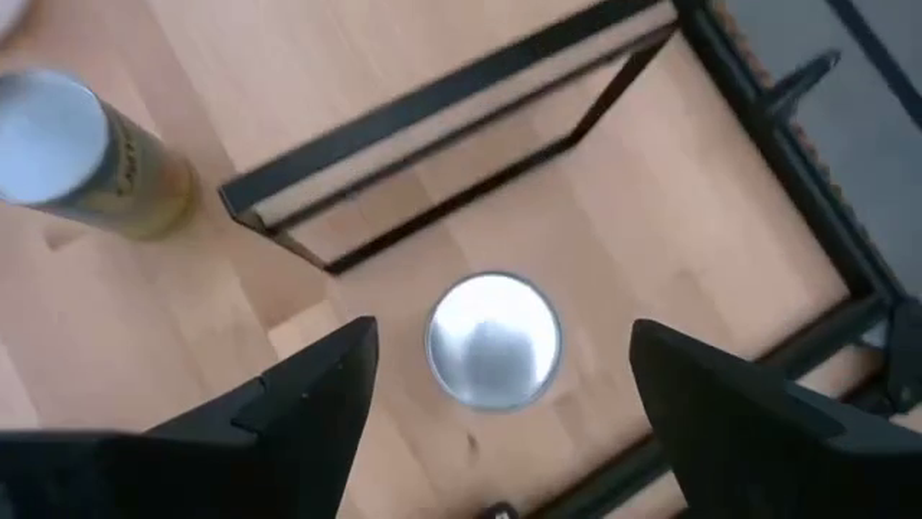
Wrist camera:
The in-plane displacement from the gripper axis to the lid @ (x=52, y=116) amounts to 20.2cm left and 4.3cm up.
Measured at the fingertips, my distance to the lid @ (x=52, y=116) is 24.3cm.
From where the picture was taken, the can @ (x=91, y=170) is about 21.5cm away.
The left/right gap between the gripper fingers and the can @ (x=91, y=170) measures 18.4cm left.
